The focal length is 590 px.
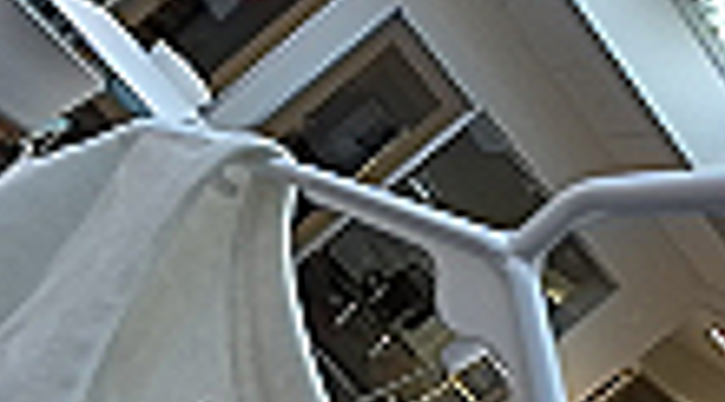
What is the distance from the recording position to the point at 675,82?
3.369 m

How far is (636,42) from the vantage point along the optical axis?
338.4 cm

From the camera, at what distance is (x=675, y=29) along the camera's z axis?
133.55 inches

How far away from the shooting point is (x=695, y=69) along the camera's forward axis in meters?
3.375
